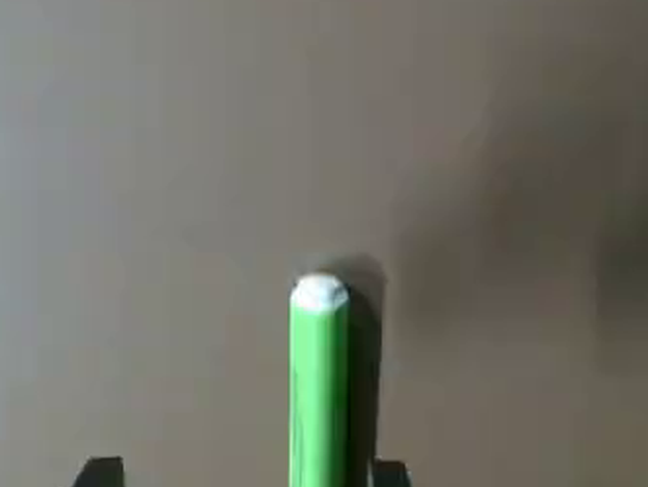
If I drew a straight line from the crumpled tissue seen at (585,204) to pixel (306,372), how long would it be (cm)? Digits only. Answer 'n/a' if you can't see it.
n/a
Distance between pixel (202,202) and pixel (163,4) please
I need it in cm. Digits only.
5.2
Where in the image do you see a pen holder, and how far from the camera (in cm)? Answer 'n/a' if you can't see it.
n/a
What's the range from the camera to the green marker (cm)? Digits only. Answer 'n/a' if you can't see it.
21.3
